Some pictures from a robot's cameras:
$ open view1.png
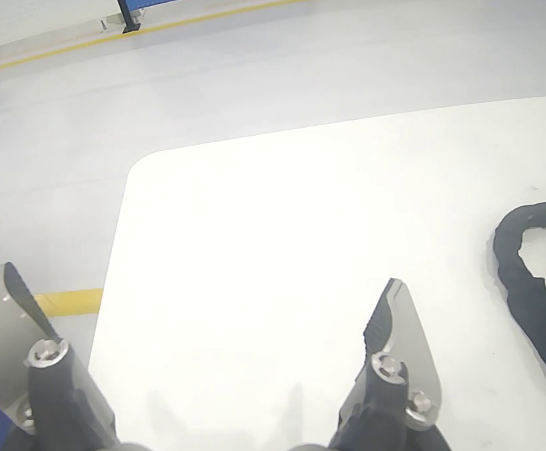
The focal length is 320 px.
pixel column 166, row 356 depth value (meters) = 0.30
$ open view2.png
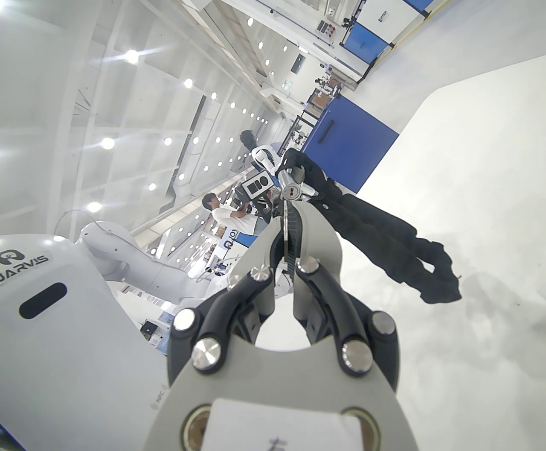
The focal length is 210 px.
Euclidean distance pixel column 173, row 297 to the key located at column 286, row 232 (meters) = 0.52
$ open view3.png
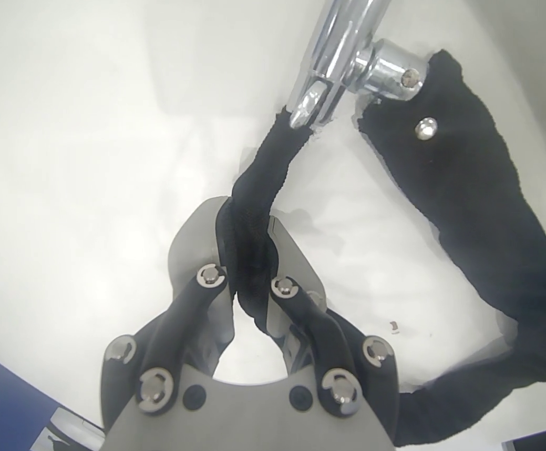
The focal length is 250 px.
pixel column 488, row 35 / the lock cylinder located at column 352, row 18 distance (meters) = 0.05
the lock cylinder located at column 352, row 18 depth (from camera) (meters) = 0.07
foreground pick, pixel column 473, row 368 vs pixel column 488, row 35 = pixel column 488, row 35
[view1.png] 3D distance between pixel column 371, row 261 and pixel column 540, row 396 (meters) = 0.18
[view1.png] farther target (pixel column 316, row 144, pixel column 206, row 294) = pixel column 316, row 144
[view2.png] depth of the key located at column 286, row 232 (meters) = 0.11
